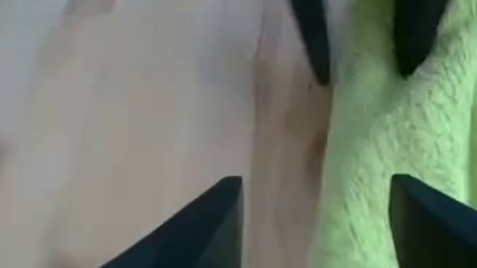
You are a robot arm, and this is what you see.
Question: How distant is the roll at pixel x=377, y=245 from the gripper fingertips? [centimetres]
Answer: 5.0 centimeters

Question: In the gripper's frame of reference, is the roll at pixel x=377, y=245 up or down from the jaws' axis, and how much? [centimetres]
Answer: down: 3.4 centimeters

